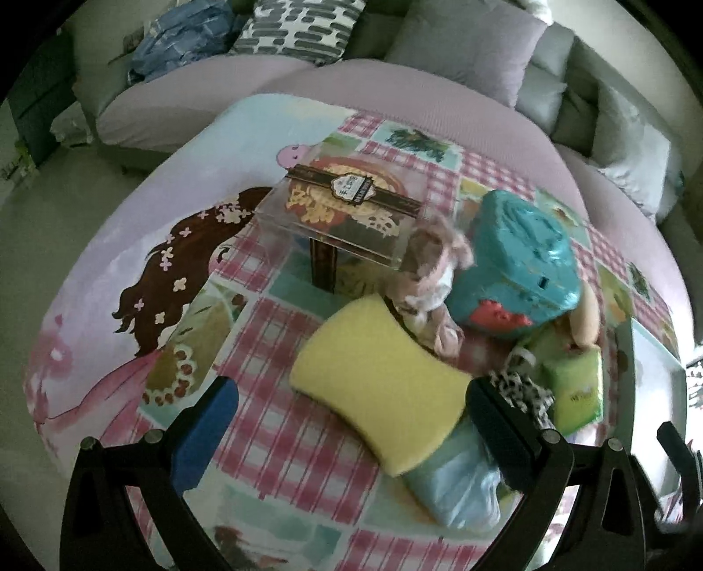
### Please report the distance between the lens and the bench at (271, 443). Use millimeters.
The bench at (271, 443) is at a depth of 147 millimeters.

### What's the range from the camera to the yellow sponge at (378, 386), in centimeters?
The estimated depth of the yellow sponge at (378, 386) from the camera is 14.4 centimeters.

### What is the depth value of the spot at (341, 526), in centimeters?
Relative to the camera, the spot at (341, 526) sits at a depth of 12.6 centimeters.

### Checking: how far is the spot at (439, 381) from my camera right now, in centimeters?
Along the camera's viewing axis, the spot at (439, 381) is 14.9 centimeters out.

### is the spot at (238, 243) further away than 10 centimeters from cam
Yes.

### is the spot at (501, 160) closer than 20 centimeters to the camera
No.

